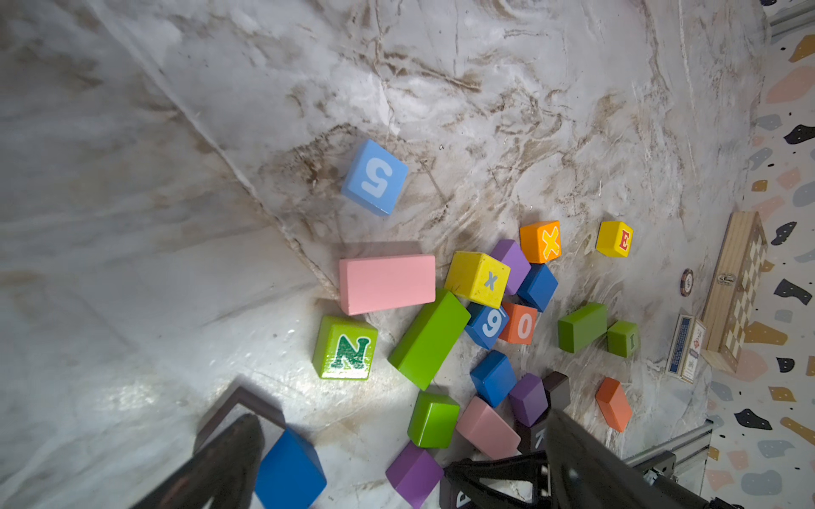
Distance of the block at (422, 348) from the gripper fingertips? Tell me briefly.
About 3.8 inches.
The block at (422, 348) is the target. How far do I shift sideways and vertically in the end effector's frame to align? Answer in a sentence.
It's 0.5 inches to the right and 1.8 inches down.
